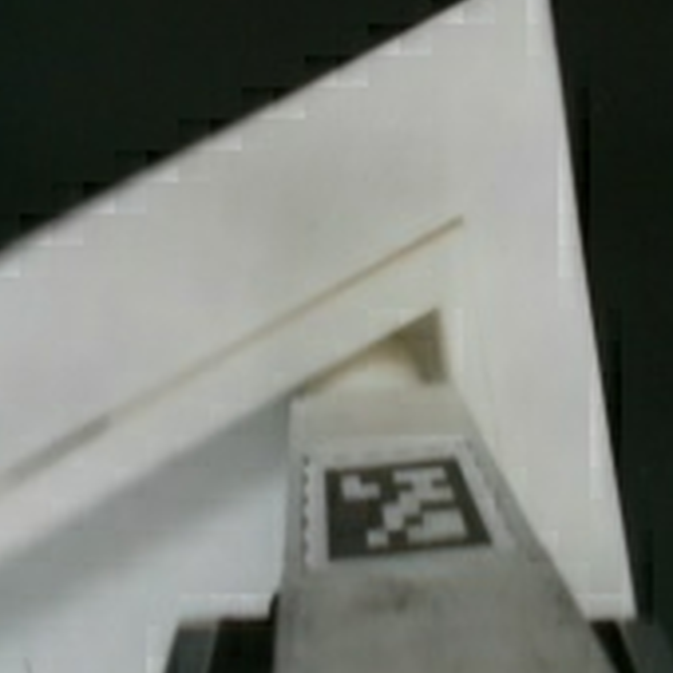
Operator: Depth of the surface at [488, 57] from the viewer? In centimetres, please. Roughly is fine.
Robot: Somewhere near 11 centimetres.
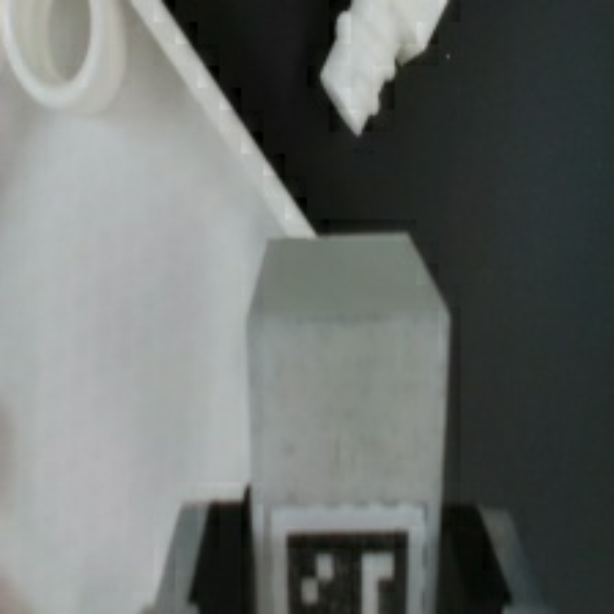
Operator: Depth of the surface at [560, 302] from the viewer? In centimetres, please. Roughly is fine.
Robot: Somewhere near 20 centimetres.
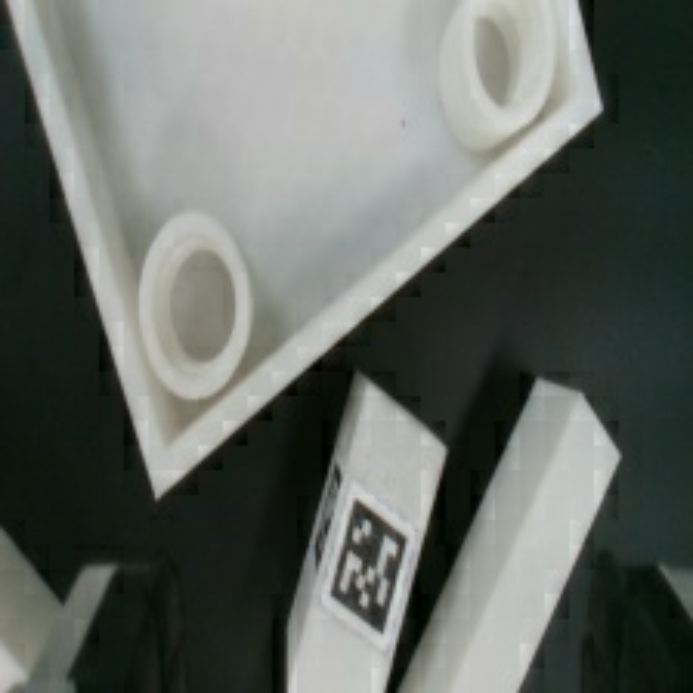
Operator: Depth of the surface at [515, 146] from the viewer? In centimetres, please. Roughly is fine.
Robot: Somewhere near 17 centimetres.
